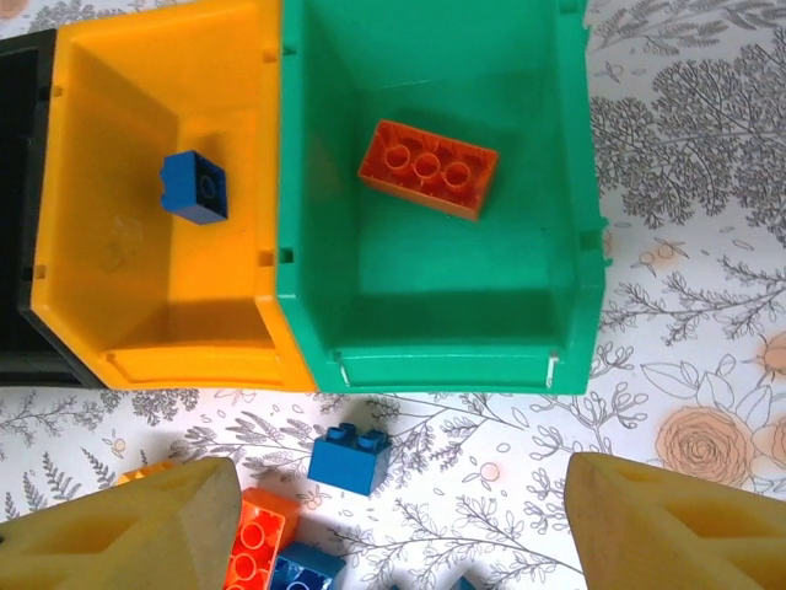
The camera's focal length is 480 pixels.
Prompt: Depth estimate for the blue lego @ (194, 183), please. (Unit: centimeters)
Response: approx. 25.6cm

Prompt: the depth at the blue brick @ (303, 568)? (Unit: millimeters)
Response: approx. 231mm

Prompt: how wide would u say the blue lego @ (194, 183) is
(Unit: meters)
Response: approx. 0.034m

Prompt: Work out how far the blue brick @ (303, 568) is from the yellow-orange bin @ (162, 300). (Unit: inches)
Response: approx. 6.6in

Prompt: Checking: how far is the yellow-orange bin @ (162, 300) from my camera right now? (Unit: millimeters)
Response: approx. 281mm

